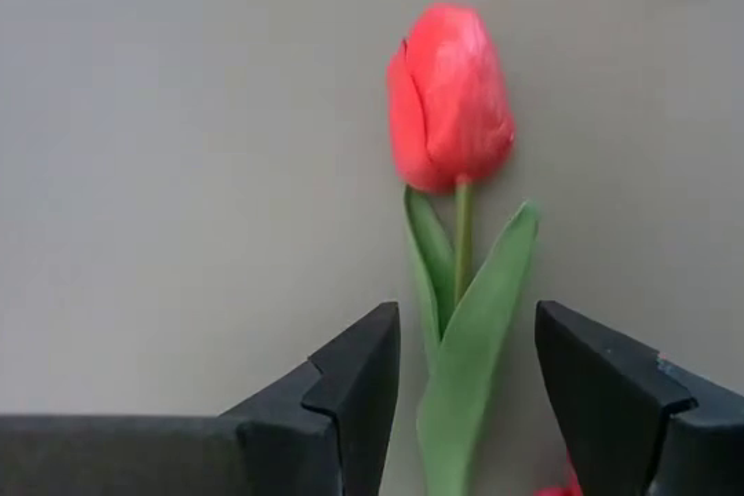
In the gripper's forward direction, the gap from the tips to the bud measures 2 cm.
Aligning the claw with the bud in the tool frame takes 0 cm to the left and 5 cm up.
